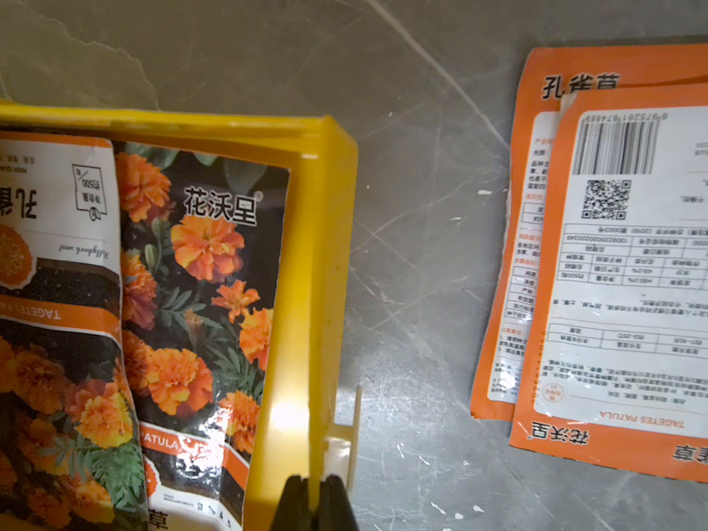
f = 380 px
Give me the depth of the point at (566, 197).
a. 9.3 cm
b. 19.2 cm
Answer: b. 19.2 cm
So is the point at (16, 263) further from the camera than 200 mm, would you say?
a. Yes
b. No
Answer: b. No
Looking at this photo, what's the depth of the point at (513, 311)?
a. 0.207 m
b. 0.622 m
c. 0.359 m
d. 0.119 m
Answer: a. 0.207 m
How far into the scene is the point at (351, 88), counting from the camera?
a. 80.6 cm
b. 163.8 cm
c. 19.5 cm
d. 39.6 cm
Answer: c. 19.5 cm
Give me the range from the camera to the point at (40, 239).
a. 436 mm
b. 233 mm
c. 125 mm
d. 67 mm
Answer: c. 125 mm
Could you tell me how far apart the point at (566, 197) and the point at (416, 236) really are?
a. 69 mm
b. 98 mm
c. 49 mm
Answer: a. 69 mm
